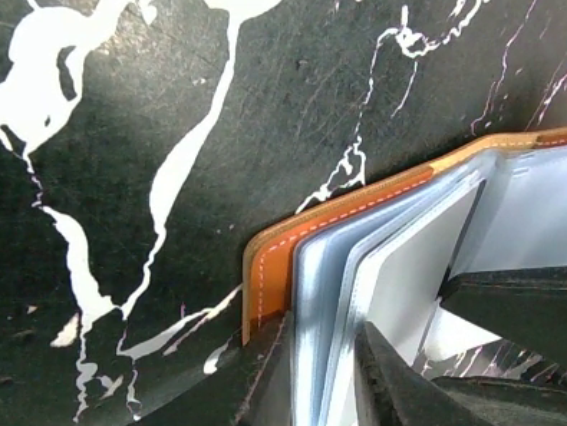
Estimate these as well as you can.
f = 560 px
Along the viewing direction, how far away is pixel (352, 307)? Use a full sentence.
The distance from the camera to pixel (352, 307) is 14 cm.
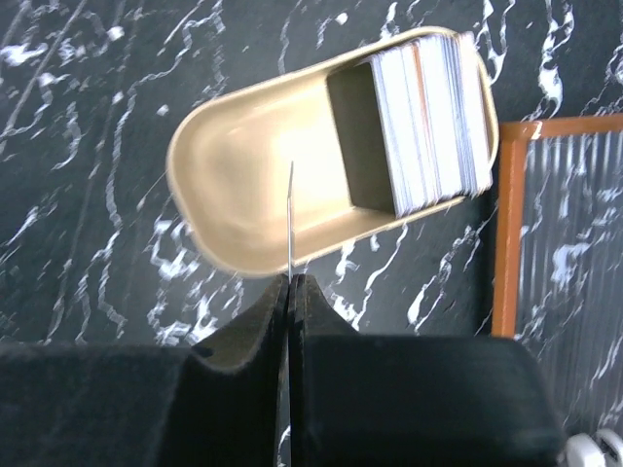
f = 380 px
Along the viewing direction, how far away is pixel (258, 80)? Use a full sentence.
The distance from the camera to pixel (258, 80) is 24 cm.
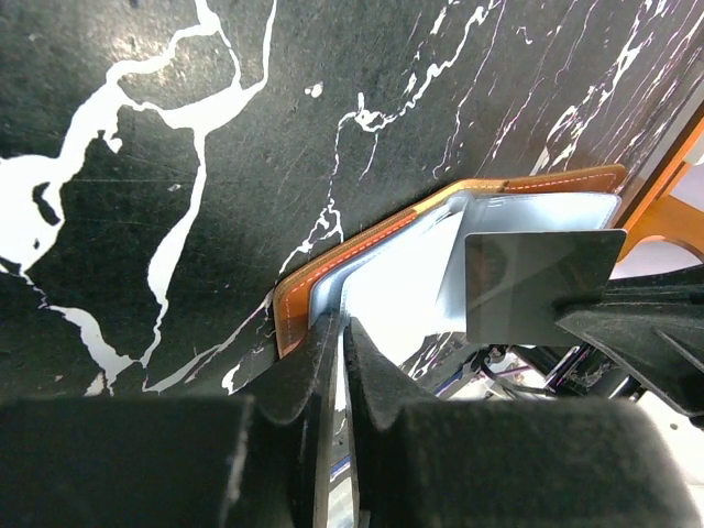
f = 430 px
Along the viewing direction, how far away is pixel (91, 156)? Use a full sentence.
The distance from the camera to pixel (91, 156) is 7 cm.
